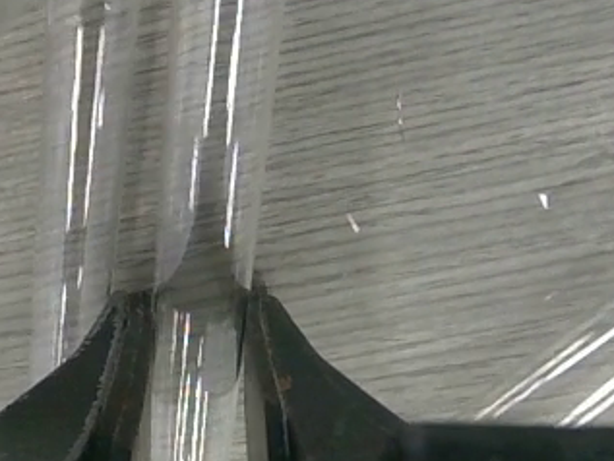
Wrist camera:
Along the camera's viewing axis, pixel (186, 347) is 15 centimetres out.
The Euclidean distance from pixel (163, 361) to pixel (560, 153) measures 9 centimetres.
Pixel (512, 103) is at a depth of 14 centimetres.
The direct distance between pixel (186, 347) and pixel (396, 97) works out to 6 centimetres.
